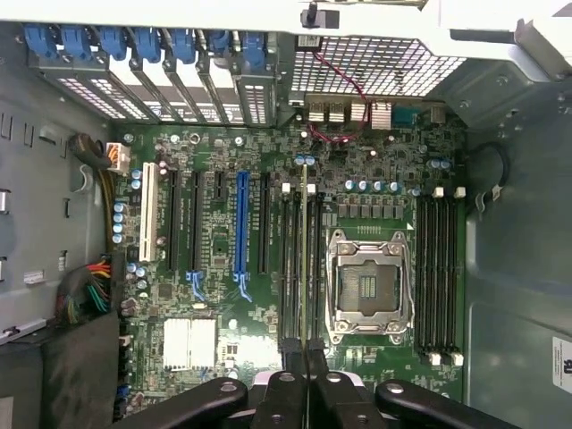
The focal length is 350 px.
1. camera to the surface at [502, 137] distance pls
Around 27.3 cm
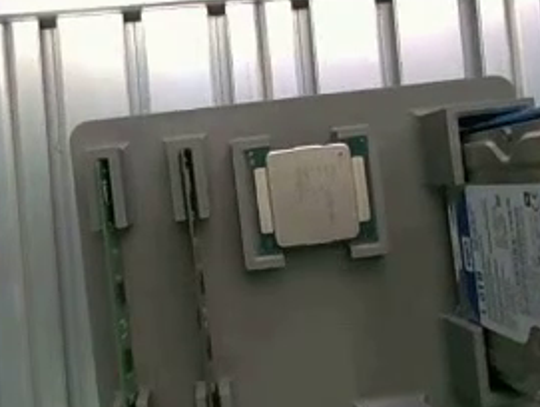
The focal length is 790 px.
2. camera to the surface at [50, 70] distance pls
Around 36.5 cm
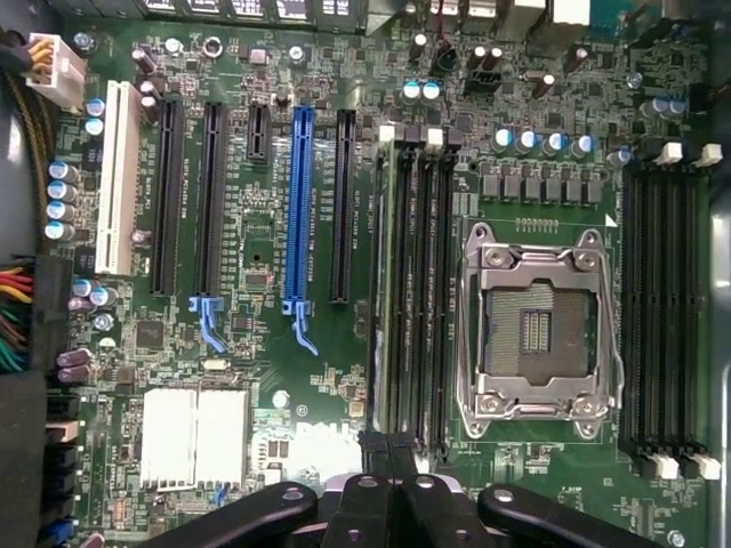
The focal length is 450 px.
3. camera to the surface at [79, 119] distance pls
Around 21.1 cm
